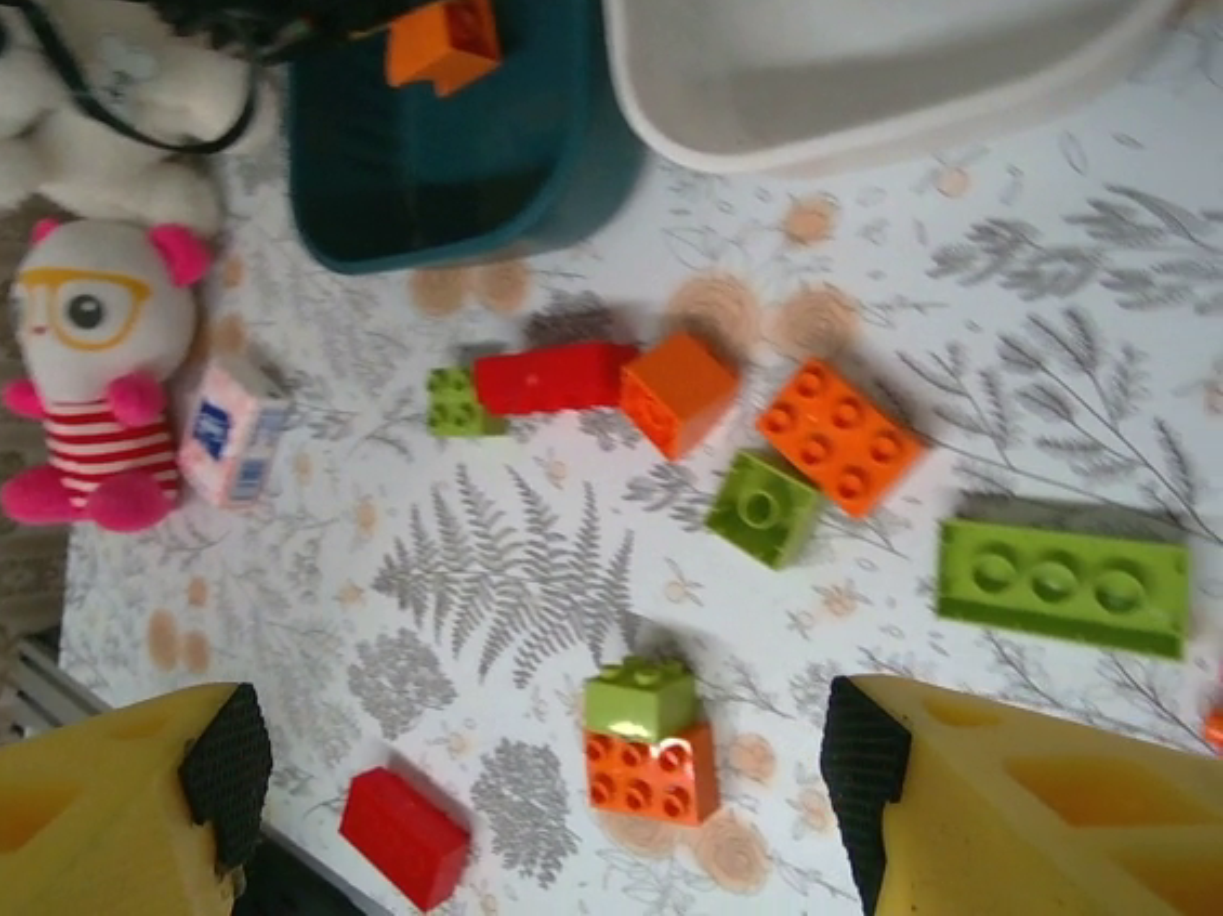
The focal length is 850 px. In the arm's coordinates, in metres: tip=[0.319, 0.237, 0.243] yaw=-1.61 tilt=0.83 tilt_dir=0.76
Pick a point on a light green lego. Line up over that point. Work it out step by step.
Light green lego: pixel (643, 700)
Where the gripper would land: (964, 558)
Error right in the picture: about -0.105 m
Error up in the picture: about -0.053 m
Picture right, in the arm's axes = (cos(yaw), sin(yaw)) = (cos(-1.61), sin(-1.61)) = (-0.039, -0.999)
Picture up, in the arm's axes = (-sin(yaw), cos(yaw)) = (0.999, -0.039)
Move = error right * picture right + error up * picture up = -0.105 * (-0.039, -0.999) + (-0.053) * (0.999, -0.039) = (-0.049, 0.107) m
Target = tip + move = (0.319, 0.237) + (-0.049, 0.107) = (0.270, 0.344) m
Length of the move = sqrt((-0.049)^2 + 0.107^2) = 0.118 m
Already lined up (within 0.02 m)? 0.118 >= 0.02, so no
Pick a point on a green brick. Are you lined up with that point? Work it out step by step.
Green brick: pixel (1109, 592)
Where the gripper would land: (964, 558)
Error right in the picture: about 0.038 m
Error up in the picture: about -0.009 m
Picture right, in the arm's axes = (cos(yaw), sin(yaw)) = (cos(-1.61), sin(-1.61)) = (-0.039, -0.999)
Picture up, in the arm's axes = (-sin(yaw), cos(yaw)) = (0.999, -0.039)
Move = error right * picture right + error up * picture up = 0.038 * (-0.039, -0.999) + (-0.009) * (0.999, -0.039) = (-0.010, -0.038) m
Target = tip + move = (0.319, 0.237) + (-0.010, -0.038) = (0.309, 0.199) m
Length of the move = sqrt((-0.010)^2 + (-0.038)^2) = 0.039 m
Lined up (within 0.02 m)? 0.039 >= 0.02, so no
